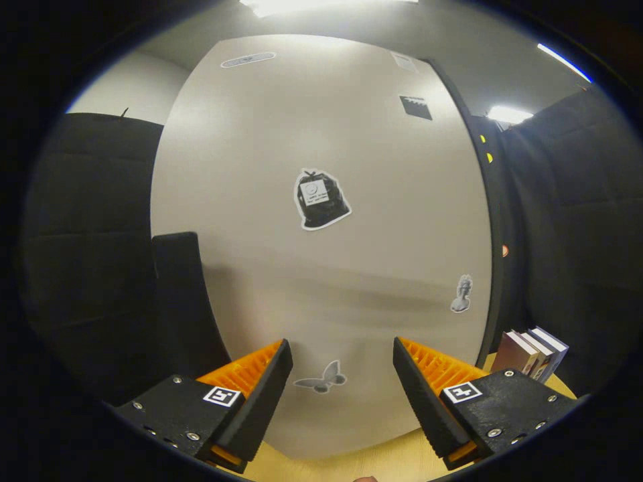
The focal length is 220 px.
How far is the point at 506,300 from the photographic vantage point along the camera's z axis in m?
0.737

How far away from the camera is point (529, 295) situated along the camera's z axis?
2.122 ft

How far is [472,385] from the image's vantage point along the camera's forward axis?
0.181 feet

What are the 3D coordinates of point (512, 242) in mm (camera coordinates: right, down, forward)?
(927, -7, 772)

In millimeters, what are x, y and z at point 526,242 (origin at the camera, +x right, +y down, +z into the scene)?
(981, -6, 711)

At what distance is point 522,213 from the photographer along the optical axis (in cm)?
74.6

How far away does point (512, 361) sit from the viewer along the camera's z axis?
28.9 centimetres

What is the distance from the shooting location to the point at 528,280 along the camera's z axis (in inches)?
26.33

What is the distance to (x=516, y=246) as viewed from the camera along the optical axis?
2.482 feet

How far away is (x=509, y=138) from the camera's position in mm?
811

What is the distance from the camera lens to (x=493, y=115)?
0.930m

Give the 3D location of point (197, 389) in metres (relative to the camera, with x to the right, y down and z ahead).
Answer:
(-0.057, 0.072, 0.061)
